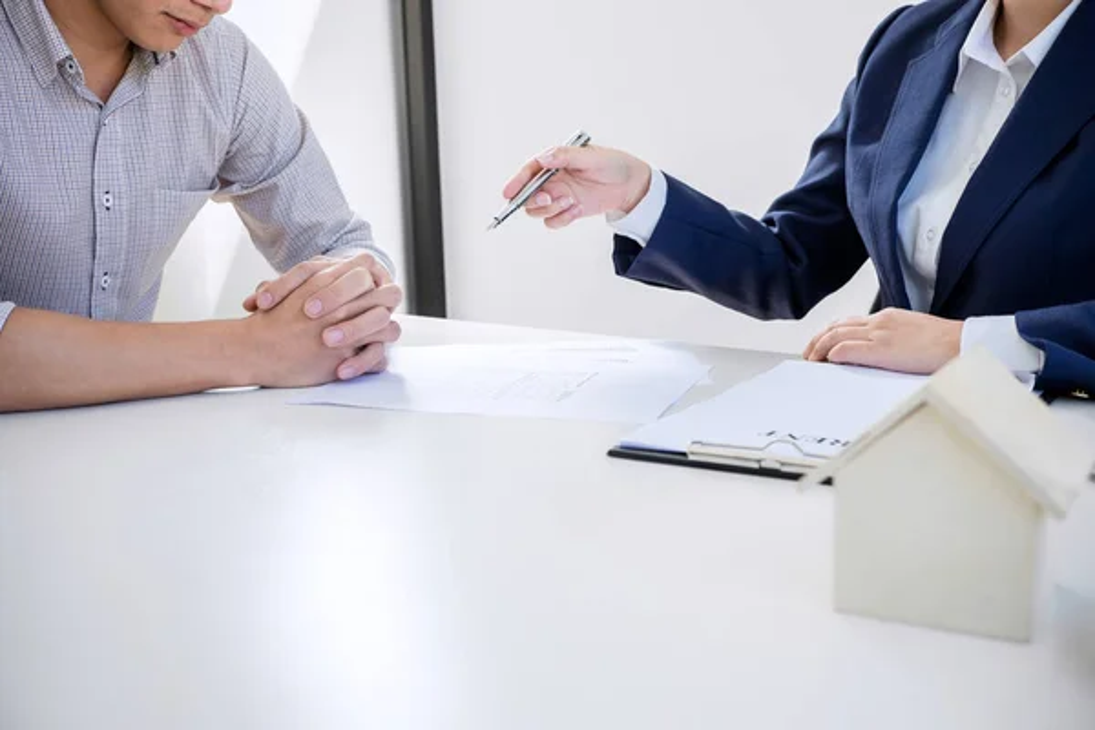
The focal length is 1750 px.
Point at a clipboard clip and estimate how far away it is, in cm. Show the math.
Pixel: (756, 457)
Opposite edges: (688, 451), (822, 462)
Apparent size = sqrt((822 - 688)^2 + (462 - 451)^2) = 134 px
Real size: about 11.1 cm
Depth = focal length * real size / apparent size = 1750 * 11.1 / 134 = 145.0 cm
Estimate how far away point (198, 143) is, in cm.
210.5
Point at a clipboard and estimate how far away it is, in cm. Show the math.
Pixel: (732, 458)
Opposite edges: (608, 453), (823, 462)
Apparent size = sqrt((823 - 608)^2 + (462 - 453)^2) = 215 px
Real size: about 17.9 cm
Depth = focal length * real size / apparent size = 1750 * 17.9 / 215 = 145.7 cm
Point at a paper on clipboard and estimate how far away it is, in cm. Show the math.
Pixel: (782, 413)
Opposite edges: (621, 446), (924, 384)
Apparent size = sqrt((924 - 621)^2 + (446 - 384)^2) = 309 px
Real size: about 27.5 cm
Depth = focal length * real size / apparent size = 1750 * 27.5 / 309 = 155.7 cm
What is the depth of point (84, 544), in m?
1.35
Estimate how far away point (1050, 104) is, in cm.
182.0
